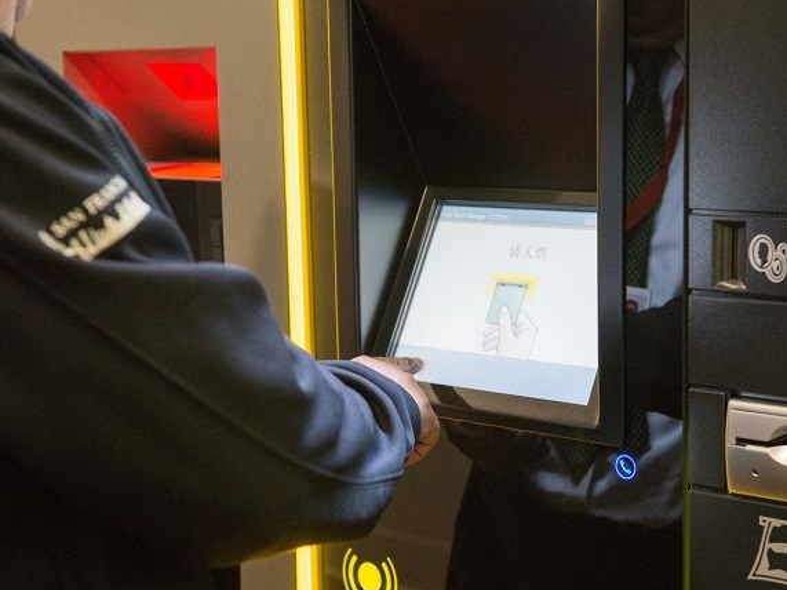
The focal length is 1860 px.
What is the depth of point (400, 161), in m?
1.789
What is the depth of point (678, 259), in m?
1.557
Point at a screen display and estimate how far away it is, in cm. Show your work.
Location: (506, 302)
Edges: (429, 219), (591, 399)
Size in the image = sqrt((591 - 429)**2 + (399 - 219)**2) = 242 px
Actual size ~ 22.0 cm
Depth = focal length * actual size / size in the image = 1860 * 22.0 / 242 = 169.1 cm
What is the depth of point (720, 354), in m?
1.541
